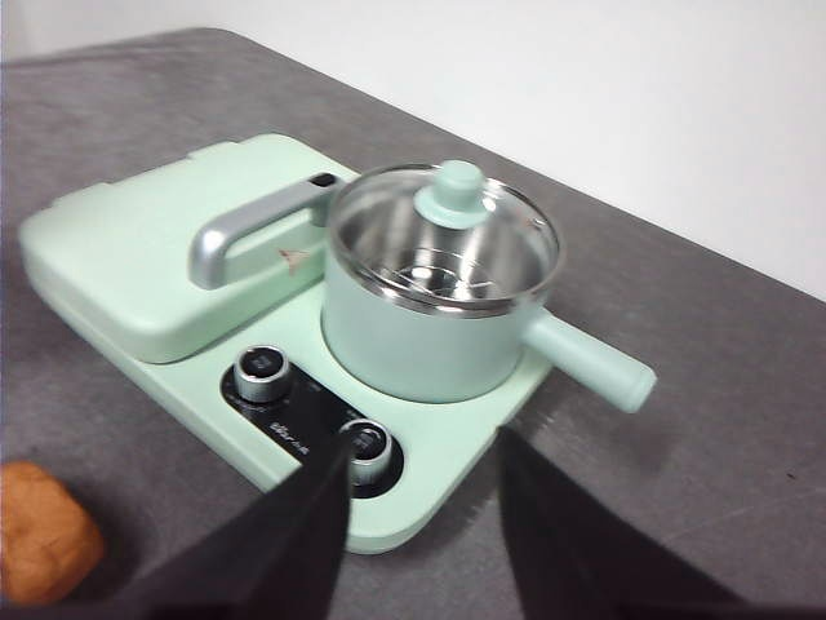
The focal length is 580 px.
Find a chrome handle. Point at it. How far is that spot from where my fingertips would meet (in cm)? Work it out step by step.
Where the fingertips would meet: at (428, 448), depth: about 12.3 cm
Chrome handle: at (314, 193), depth: about 42.8 cm
Ahead = object depth - fingertip depth = 42.8 - 12.3 = 30.5 cm
Right of the fingertips: about -8.1 cm
Down from the fingertips: about -11.4 cm
Total distance = sqrt(ahead^2 + right^2 + down^2) = sqrt(30.5^2 + (-8.1)^2 + (-11.4)^2) = 33.6 cm
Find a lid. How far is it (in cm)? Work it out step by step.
Location: (462, 226)
Opposite edges: (331, 239), (559, 239)
Span in pixels = 559 - 331 = 228 px
Actual span: about 15.4 cm
Distance from the camera = focal length * actual span / span in pixels = 580 * 15.4 / 228 = 39.2 cm
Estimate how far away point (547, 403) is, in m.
0.48
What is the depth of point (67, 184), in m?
0.60
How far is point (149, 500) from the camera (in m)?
0.37
